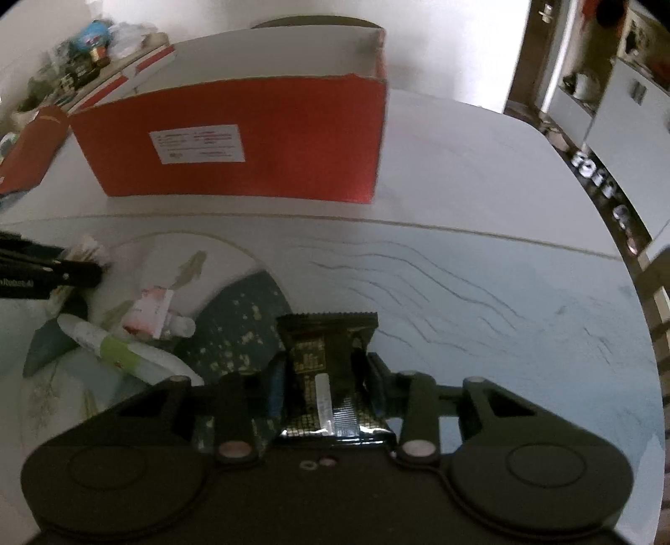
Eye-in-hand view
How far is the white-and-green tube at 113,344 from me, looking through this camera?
~6 inches
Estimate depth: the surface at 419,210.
~10 inches
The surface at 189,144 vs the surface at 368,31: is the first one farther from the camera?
nope
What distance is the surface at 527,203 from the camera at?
~10 inches
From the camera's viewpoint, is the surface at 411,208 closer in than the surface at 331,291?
nope
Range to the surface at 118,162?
~9 inches
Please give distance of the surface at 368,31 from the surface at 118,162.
~12 inches
